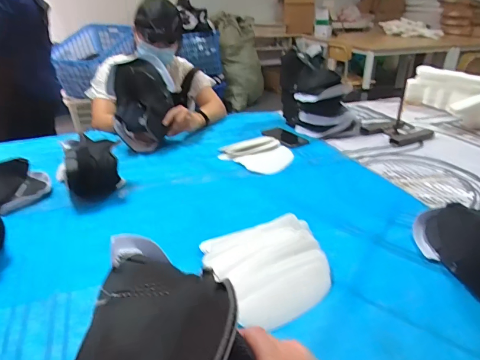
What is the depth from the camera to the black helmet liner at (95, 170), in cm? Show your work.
Opposite edges: (85, 134), (85, 200)
True span across the line of sight ≈ 14.9 cm
Span in the image = 200 - 134 = 66 px
Focal length ≈ 360 px
Depth = focal length * true span / span in the image = 360 * 14.9 / 66 = 81.3 cm
